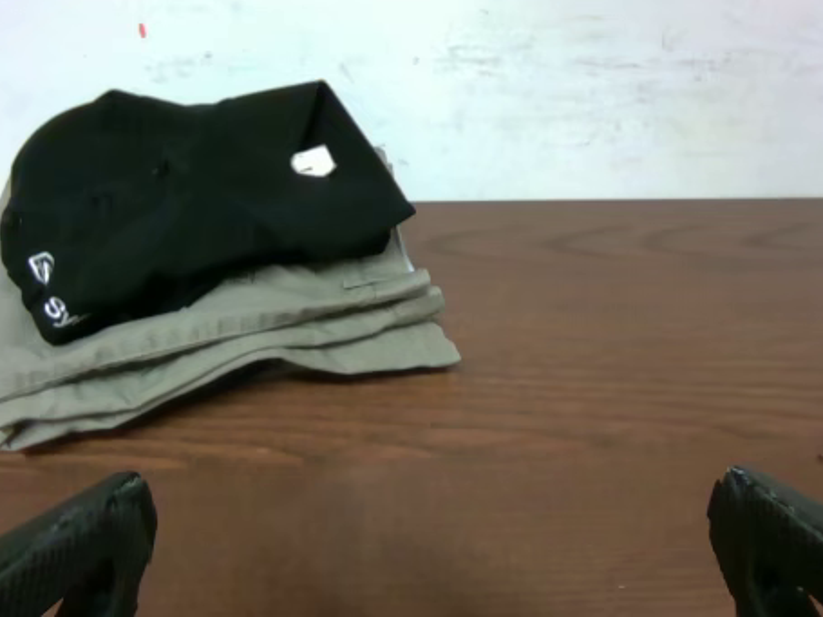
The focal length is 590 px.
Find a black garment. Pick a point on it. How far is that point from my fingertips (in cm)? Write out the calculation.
Where the fingertips would meet: pixel (428, 500), depth ≈ 9.5 cm
Black garment: pixel (163, 199), depth ≈ 33.5 cm
Ahead = object depth - fingertip depth = 33.5 - 9.5 = 24.0 cm
Right of the fingertips ≈ -15.4 cm
Down from the fingertips ≈ -8.7 cm
Straight-line distance = sqrt(ahead^2 + right^2 + down^2) = sqrt(24.0^2 + (-15.4)^2 + (-8.7)^2) = 29.8 cm
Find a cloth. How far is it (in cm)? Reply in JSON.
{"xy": [331, 317], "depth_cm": 35.7}
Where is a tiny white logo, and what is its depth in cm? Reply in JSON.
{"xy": [42, 263], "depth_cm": 31.1}
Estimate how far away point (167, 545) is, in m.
0.27
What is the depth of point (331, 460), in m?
0.32
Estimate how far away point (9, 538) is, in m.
0.07
